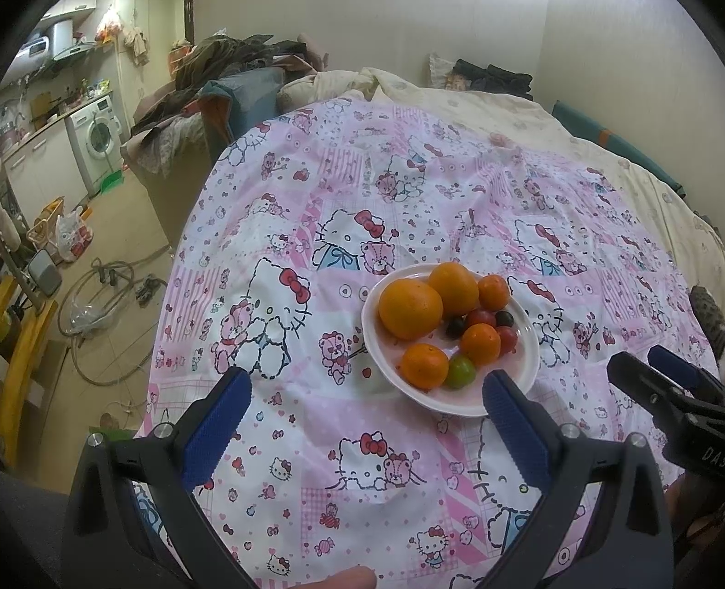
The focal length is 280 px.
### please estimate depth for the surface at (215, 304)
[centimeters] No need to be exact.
29

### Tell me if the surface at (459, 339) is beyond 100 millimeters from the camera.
yes

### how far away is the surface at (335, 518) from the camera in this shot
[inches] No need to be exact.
6

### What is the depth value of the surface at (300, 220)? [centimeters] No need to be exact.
38

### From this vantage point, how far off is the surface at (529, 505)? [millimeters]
164

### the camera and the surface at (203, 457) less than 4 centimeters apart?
no

